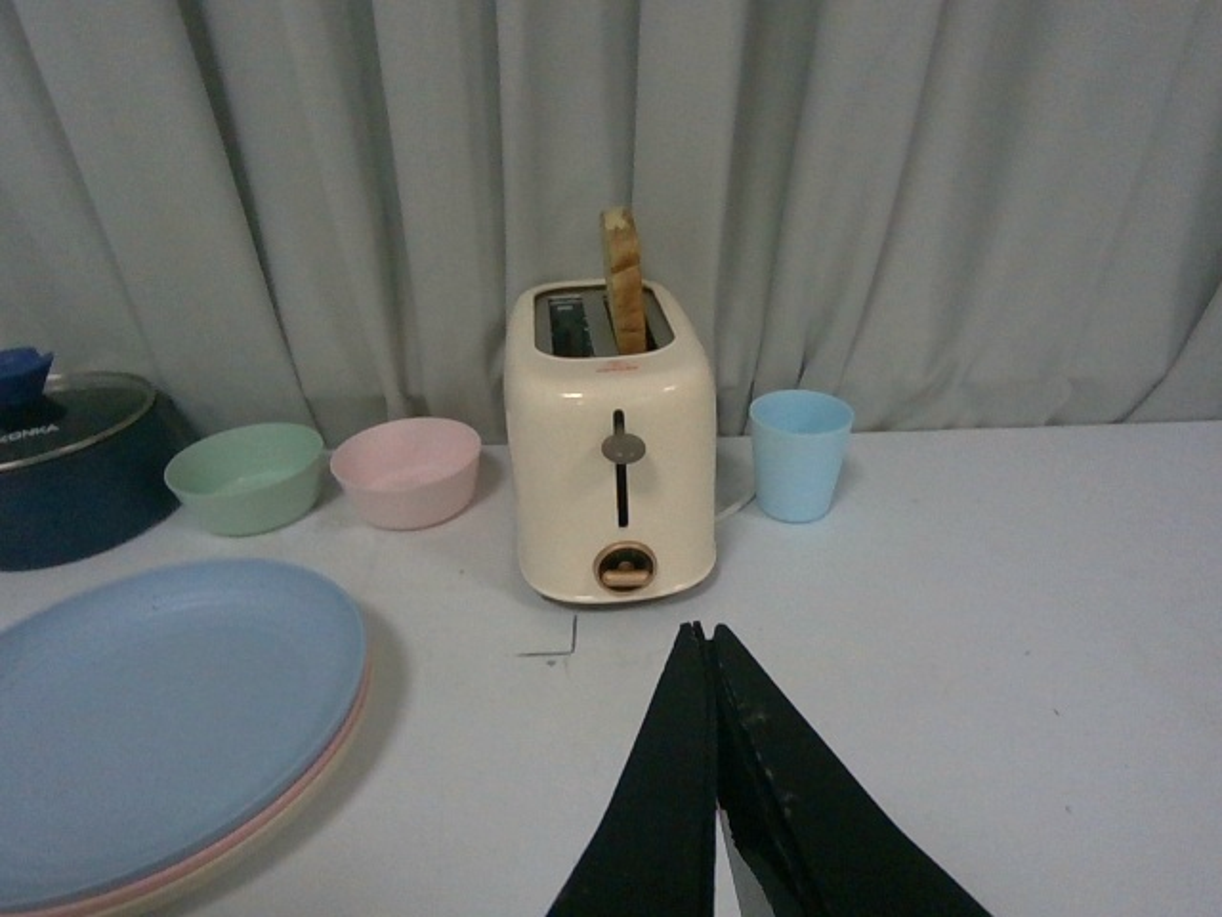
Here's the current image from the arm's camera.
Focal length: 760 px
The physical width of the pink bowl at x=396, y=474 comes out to 4.5 inches.
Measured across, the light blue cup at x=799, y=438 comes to 2.5 inches.
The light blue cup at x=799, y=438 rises 3.2 inches from the table.
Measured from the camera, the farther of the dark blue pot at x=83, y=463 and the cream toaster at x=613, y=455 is the dark blue pot.
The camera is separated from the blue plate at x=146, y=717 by 17.0 inches.
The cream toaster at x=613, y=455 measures 4.9 inches across.
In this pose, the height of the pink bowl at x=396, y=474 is 1.7 inches.
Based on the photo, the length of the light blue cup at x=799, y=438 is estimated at 4.1 inches.
